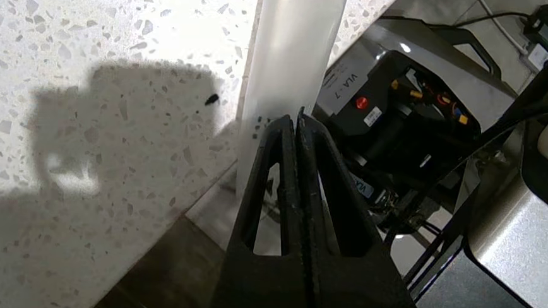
Q1. distance from camera to the point at 89,86? Measure in inches. Number only.
A1. 6.2

Q2. Along the viewing direction, how far away is the point at 531,207? Measure in inches. Number only.
A2. 9.3

Q3. How far is the point at 83,13 from where the picture was taken? Measure in inches. Number only.
A3. 6.0

Q4. What's the distance to the point at 214,142 from the camera position? Measure in inches. Number only.
A4. 6.8

Q5. What is the true 3D distance from the point at 83,13 to the point at 89,86? Measure in inches. Number only.
A5. 1.1

Q6. Measure how much further back the point at 465,11 is relative to the point at 153,207. Measure in inches. Number only.
A6. 37.1

Q7. Taking depth into account, what's the distance between the point at 531,207 and the point at 214,142? Measure in inches. Number only.
A7. 7.3

Q8. From where this photo was taken, how far away is the point at 28,191? Measure in inches. Number only.
A8. 6.2

